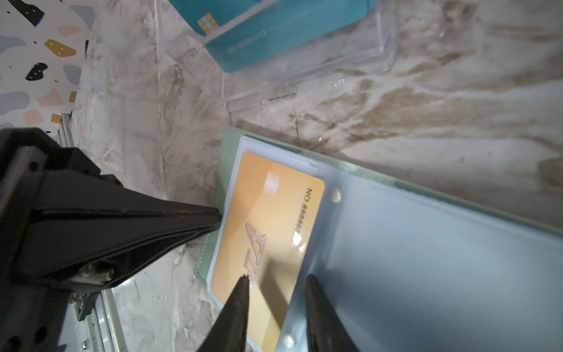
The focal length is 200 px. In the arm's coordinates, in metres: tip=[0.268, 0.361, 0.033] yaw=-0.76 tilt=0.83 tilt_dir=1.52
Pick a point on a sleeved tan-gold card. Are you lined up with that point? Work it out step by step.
Sleeved tan-gold card: at (276, 194)
Where the gripper would land if it went straight down: (275, 285)
Gap right in the image: about 0.001 m
Gap up in the image: about 0.041 m
Image right, in the arm's axes = (cos(yaw), sin(yaw)) = (cos(-0.76), sin(-0.76)) = (0.725, -0.689)
Image up, in the arm's axes = (-sin(yaw), cos(yaw)) = (0.689, 0.725)
Move = gap right * image right + gap up * image up = 0.001 * (0.725, -0.689) + 0.041 * (0.689, 0.725) = (0.029, 0.029) m
Target = tip + move = (0.268, 0.361) + (0.029, 0.029) = (0.297, 0.390) m
Length of the move = sqrt(0.029^2 + 0.029^2) = 0.041 m
Lined up (within 0.02 m)? 0.041 >= 0.02, so no
